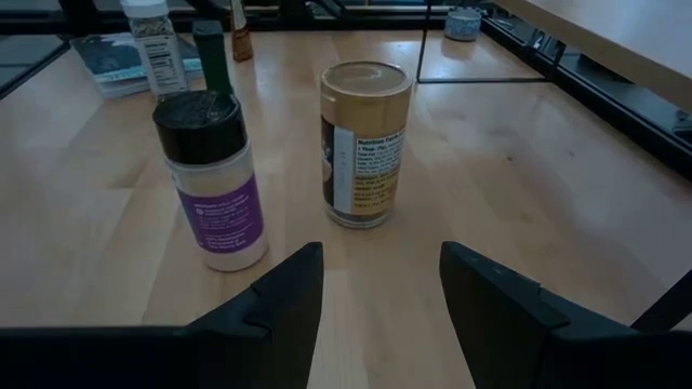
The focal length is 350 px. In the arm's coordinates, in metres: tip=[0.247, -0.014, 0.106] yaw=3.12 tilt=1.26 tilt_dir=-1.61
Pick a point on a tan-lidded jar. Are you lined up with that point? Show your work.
Tan-lidded jar: pixel (367, 142)
Spot straight below the gripper: below the picture
Error right in the picture ≈ 0.002 m
Error up in the picture ≈ 0.122 m
Picture right, in the arm's axes = (cos(yaw), sin(yaw)) = (cos(3.12), sin(3.12)) = (-1.000, 0.022)
Picture up, in the arm's axes = (-sin(yaw), cos(yaw)) = (-0.022, -1.000)
Move = error right × picture right + error up × picture up = 0.002 × (-1.000, 0.022) + 0.122 × (-0.022, -1.000) = (-0.005, -0.122) m
Goal = tip + move = (0.247, -0.014) + (-0.005, -0.122) = (0.242, -0.136) m
Distance to move = √((-0.005)² + (-0.122)²) = 0.122 m
Lined up (within 0.02 m)? 0.122 ≥ 0.02, so no
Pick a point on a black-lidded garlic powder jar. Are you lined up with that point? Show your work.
Black-lidded garlic powder jar: pixel (211, 178)
Spot straight below the gripper: below the picture
Error right in the picture ≈ -0.083 m
Error up in the picture ≈ 0.078 m
Picture right, in the arm's axes = (cos(yaw), sin(yaw)) = (cos(3.12), sin(3.12)) = (-1.000, 0.022)
Picture up, in the arm's axes = (-sin(yaw), cos(yaw)) = (-0.022, -1.000)
Move = error right × picture right + error up × picture up = -0.083 × (-1.000, 0.022) + 0.078 × (-0.022, -1.000) = (0.081, -0.080) m
Goal = tip + move = (0.247, -0.014) + (0.081, -0.080) = (0.328, -0.094) m
Distance to move = √(0.081² + (-0.080)²) = 0.114 m
Lined up (within 0.02 m)? 0.114 ≥ 0.02, so no
